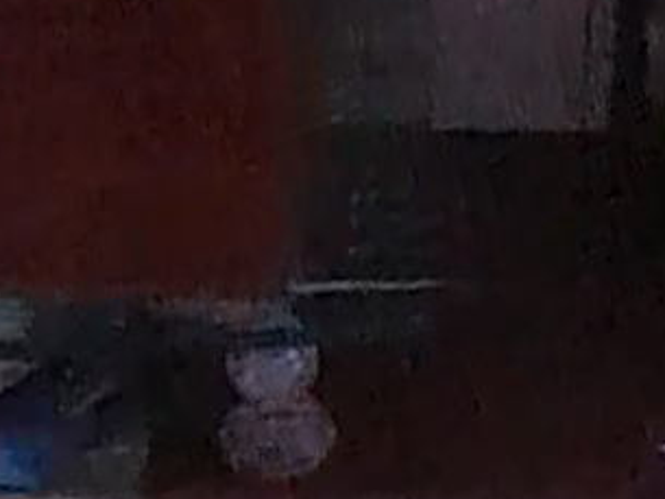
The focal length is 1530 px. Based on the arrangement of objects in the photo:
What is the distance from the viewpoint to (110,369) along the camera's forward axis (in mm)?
1067

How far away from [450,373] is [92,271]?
0.286 m

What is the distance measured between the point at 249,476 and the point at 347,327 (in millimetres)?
187

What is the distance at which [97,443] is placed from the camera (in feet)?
3.656

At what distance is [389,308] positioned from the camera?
3.297 ft

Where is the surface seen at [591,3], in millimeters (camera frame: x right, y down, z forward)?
(264, -251, 1542)

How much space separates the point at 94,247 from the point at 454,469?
386mm

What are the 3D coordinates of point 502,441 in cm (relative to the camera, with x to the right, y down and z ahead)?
(13.1, 14.8, 117.1)

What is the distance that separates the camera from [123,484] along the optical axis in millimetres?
1135

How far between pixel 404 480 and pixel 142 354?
9.08 inches

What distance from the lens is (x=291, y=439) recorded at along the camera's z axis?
1.108 meters

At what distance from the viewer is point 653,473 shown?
1177mm

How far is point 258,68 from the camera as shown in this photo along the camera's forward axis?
2.924 ft

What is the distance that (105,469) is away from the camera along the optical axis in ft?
3.713

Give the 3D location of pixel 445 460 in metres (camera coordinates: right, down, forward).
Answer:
(0.086, 0.160, 1.155)

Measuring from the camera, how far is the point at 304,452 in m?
1.121
